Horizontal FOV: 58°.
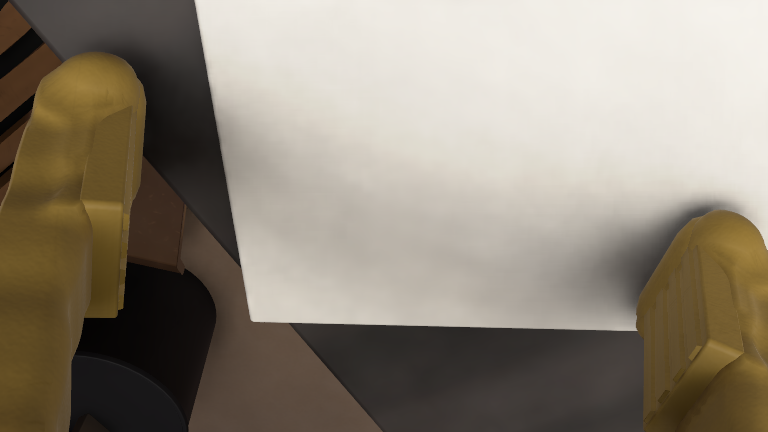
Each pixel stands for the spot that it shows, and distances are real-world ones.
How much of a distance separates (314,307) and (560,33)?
0.078 meters

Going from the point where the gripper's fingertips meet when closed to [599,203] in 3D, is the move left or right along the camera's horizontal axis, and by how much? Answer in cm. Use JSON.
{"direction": "right", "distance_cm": 3.6}

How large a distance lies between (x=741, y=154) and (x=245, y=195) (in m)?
0.094

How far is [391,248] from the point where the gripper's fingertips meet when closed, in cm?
1.4

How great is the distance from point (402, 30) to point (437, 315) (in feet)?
0.211

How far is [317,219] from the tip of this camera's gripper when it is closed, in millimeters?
20

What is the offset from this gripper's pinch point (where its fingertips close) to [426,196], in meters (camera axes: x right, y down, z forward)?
(0.003, 0.000, 0.002)

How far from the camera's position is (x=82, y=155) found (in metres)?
0.101

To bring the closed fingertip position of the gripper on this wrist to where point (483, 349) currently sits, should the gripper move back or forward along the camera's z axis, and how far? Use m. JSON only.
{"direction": "forward", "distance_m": 0.028}

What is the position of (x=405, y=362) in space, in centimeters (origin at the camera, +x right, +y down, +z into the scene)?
(0.5, 3.5, 16.7)

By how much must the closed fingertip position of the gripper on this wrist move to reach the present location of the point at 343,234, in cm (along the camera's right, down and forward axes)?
(-1.4, 0.8, 0.8)

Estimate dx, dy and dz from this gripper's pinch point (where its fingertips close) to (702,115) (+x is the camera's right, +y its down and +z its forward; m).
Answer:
(0.051, -0.014, -0.011)

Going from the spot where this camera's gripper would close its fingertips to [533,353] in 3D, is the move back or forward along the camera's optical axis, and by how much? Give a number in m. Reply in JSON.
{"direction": "forward", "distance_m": 0.028}

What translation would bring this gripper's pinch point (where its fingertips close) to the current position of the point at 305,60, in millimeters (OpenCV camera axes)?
(-19, -23, -12)

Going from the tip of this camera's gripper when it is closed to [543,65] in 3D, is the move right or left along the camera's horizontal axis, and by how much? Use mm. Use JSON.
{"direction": "right", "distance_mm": 22}

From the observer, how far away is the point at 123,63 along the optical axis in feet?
0.382

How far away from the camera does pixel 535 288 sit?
148 mm

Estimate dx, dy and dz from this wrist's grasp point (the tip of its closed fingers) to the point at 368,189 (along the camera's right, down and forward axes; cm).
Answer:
(-0.8, -0.1, 0.2)

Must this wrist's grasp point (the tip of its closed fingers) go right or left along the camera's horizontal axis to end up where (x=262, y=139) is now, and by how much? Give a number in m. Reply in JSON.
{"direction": "left", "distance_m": 0.028}

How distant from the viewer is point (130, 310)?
101.7 centimetres
